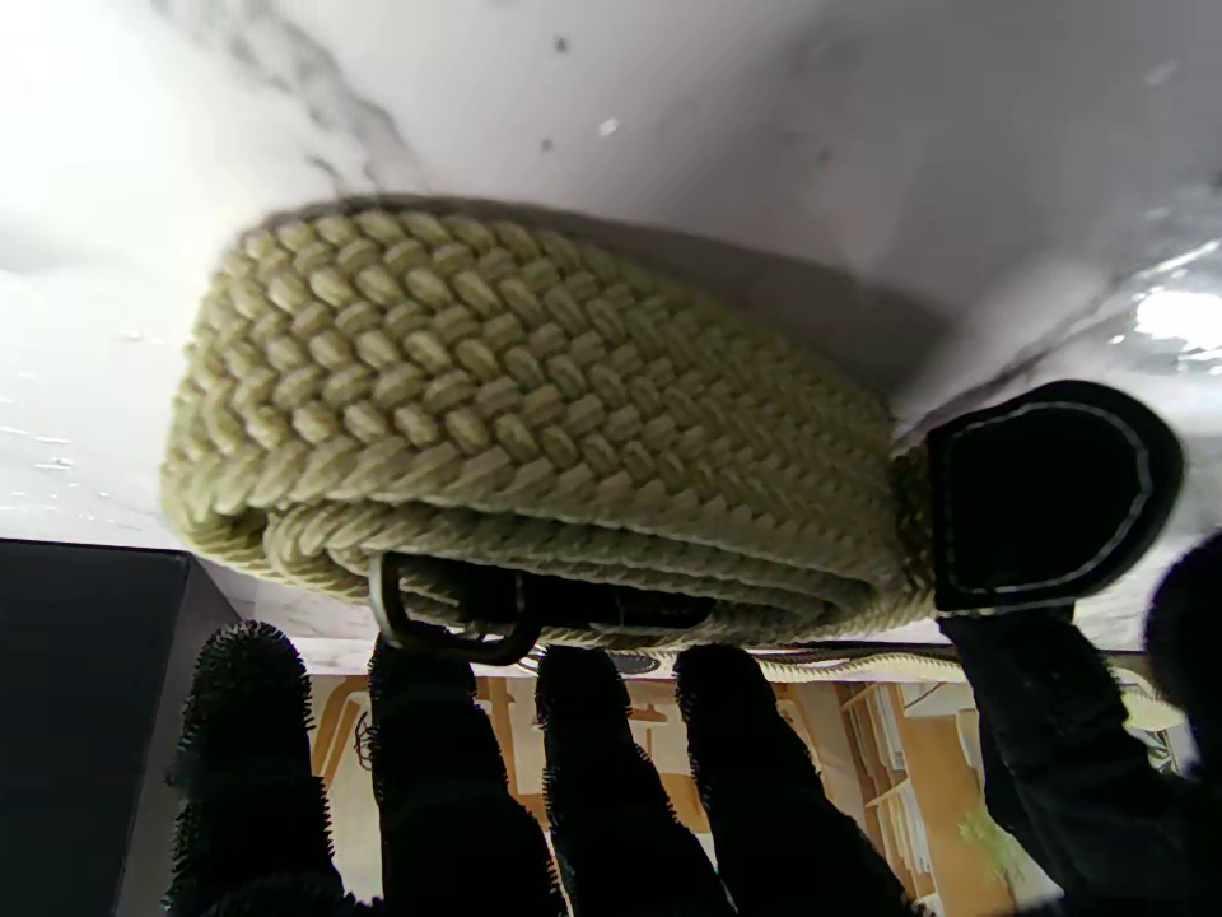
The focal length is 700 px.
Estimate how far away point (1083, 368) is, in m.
0.11
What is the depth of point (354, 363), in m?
0.06
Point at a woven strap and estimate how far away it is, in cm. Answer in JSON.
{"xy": [470, 396], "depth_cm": 6.2}
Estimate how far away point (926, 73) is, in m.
0.06
